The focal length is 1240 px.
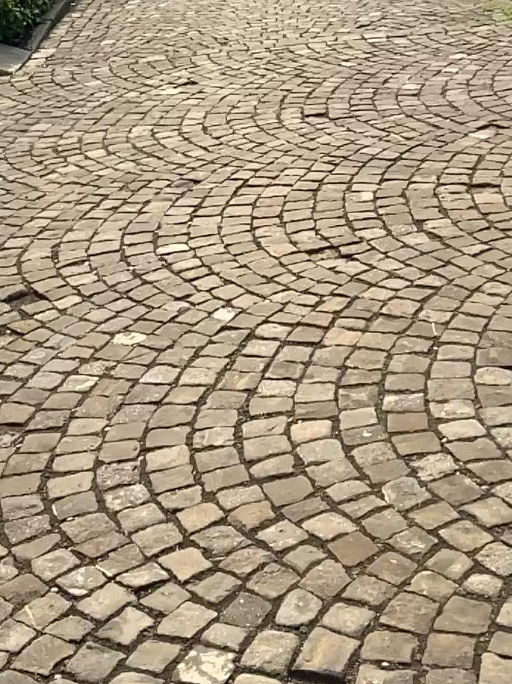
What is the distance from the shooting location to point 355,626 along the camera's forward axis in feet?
7.43

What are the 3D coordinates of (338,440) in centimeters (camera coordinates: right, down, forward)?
(19, 22, 286)

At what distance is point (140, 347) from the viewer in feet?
11.4

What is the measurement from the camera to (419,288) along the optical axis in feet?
11.7

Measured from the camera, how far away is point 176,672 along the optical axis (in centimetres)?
223

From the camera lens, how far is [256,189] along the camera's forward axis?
4.54 m

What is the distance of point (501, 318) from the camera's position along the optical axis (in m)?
3.34

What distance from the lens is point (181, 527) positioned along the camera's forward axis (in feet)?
8.60

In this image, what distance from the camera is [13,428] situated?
123 inches

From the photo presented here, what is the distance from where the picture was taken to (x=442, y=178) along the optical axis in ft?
14.4
